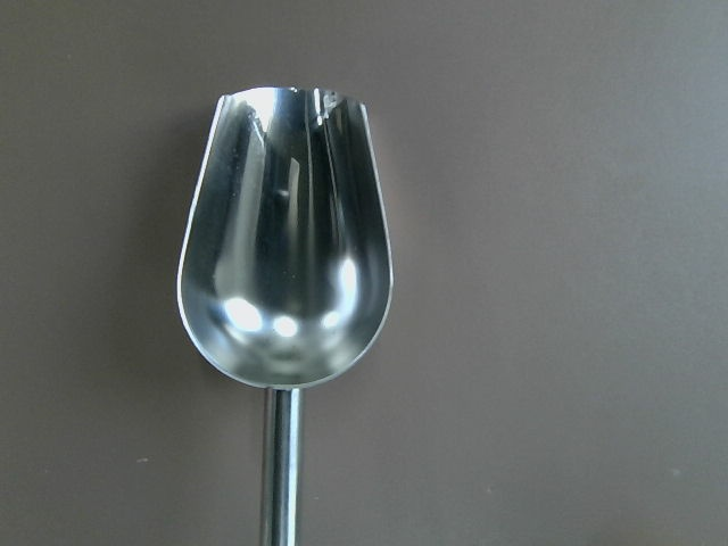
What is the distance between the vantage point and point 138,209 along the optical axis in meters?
0.275

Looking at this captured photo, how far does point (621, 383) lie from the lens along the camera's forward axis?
286mm

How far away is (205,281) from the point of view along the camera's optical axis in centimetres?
25.0

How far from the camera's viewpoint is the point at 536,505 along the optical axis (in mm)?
292

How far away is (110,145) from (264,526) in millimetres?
221

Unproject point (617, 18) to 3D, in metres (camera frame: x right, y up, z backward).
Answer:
(0.128, 0.128, -0.267)

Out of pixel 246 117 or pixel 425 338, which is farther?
pixel 425 338

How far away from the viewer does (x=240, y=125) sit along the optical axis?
25.8 centimetres

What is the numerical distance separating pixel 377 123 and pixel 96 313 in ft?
0.588

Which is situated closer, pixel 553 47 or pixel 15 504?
pixel 553 47

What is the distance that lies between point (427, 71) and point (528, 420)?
19.3cm

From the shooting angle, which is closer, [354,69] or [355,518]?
[354,69]

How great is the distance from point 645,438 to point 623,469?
21mm

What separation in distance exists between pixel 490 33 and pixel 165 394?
25.5 cm

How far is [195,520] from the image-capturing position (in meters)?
0.292

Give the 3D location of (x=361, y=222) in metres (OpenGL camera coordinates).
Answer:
(-0.002, 0.024, -0.258)

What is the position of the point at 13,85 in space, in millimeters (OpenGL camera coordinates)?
(-181, 95, -269)

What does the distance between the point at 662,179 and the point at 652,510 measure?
0.183 m

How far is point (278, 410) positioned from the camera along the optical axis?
284mm

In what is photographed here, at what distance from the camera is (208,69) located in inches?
10.56

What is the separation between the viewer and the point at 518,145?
27.3cm
